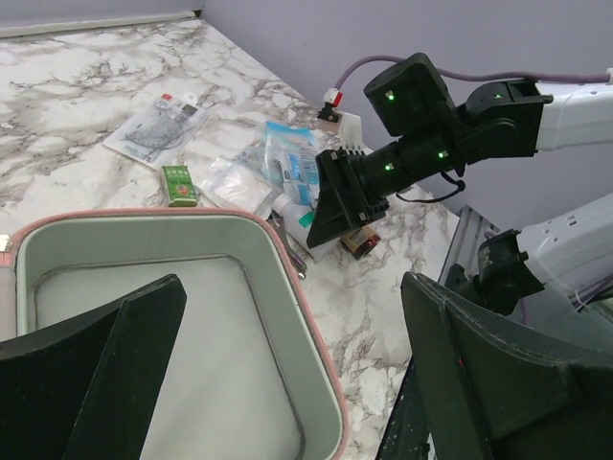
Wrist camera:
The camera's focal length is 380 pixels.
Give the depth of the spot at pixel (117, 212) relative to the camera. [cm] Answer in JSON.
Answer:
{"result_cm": 33.5}
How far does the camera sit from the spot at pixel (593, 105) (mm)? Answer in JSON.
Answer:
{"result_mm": 345}
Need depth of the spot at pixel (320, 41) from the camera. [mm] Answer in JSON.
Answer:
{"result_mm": 769}
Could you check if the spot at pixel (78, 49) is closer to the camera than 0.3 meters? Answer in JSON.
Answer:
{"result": false}
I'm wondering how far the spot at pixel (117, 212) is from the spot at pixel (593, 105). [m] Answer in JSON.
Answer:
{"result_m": 0.448}
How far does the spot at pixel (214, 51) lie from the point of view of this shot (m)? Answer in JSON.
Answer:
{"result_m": 0.753}
